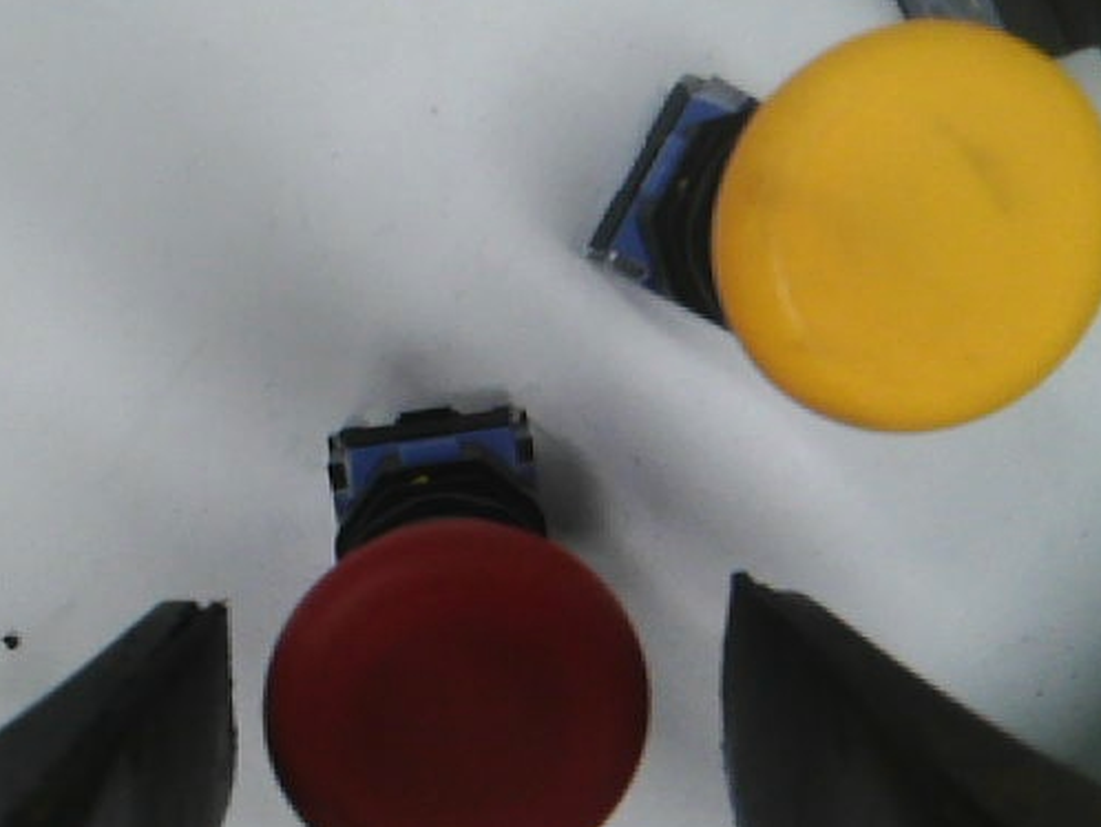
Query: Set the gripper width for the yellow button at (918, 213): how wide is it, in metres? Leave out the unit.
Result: 0.037
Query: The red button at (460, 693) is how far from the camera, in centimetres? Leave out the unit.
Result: 10.6
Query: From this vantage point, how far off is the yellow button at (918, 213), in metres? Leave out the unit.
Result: 0.100
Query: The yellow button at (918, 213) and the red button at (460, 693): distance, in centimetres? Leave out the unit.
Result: 6.2
